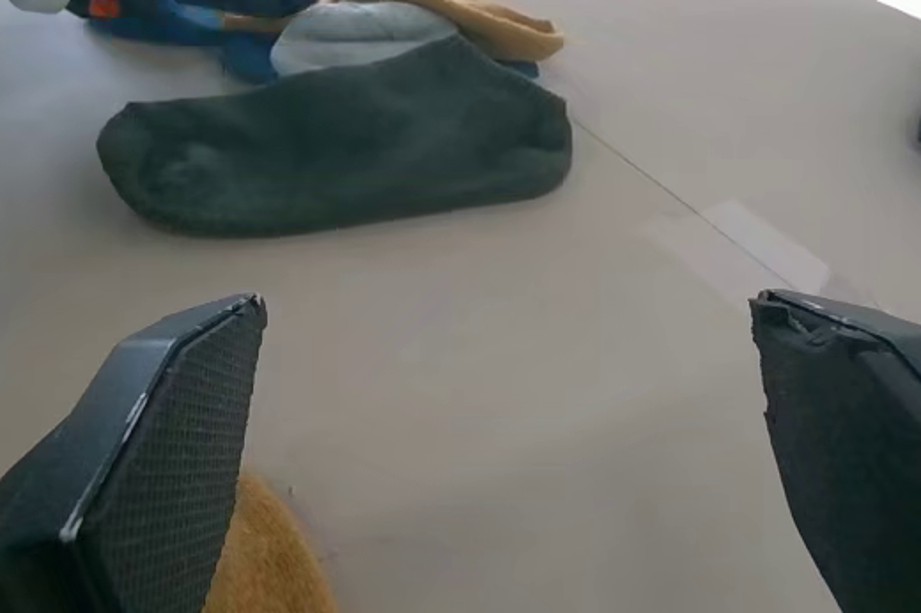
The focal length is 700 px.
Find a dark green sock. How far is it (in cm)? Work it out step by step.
Pixel: (434, 128)
Endpoints: (109, 175), (564, 106)
Span in the image = sqrt((564 - 109)^2 + (175 - 106)^2) = 460 px
True span ≈ 18.2 cm
Distance = focal length * true span / span in the image = 700 * 18.2 / 460 = 27.7 cm
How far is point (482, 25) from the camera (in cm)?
32.7
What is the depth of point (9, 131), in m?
0.27
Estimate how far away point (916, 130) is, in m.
0.40
